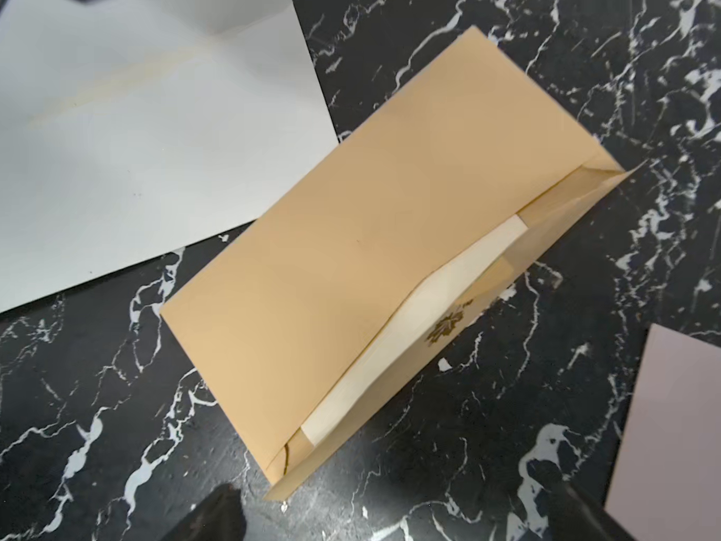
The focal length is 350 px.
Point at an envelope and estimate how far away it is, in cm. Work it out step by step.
Pixel: (345, 288)
Edge pixels: (220, 405), (549, 96)
Apparent size = sqrt((549 - 220)**2 + (405 - 96)**2) = 451 px
Physical size ~ 22.0 cm
Distance = focal length * physical size / apparent size = 350 * 22.0 / 451 = 17.1 cm
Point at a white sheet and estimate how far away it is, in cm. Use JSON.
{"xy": [135, 117], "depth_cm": 20.0}
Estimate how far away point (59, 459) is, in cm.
17.2
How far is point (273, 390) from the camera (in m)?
0.17
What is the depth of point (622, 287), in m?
0.17
